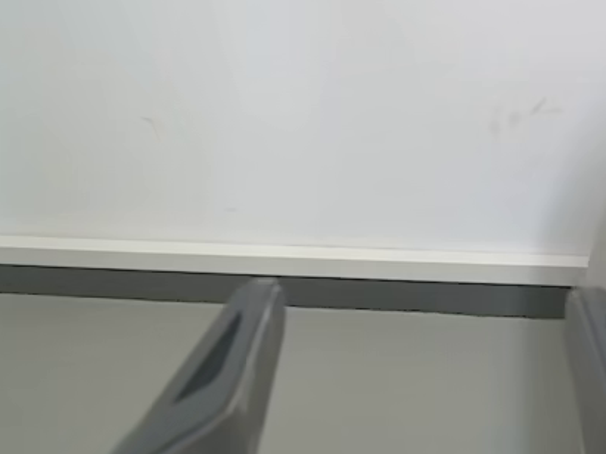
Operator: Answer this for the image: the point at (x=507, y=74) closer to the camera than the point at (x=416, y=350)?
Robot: Yes
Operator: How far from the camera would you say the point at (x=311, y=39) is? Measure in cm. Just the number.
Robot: 52.1
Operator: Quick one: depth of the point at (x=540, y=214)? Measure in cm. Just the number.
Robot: 57.0
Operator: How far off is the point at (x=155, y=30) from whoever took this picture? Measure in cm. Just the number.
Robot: 54.5
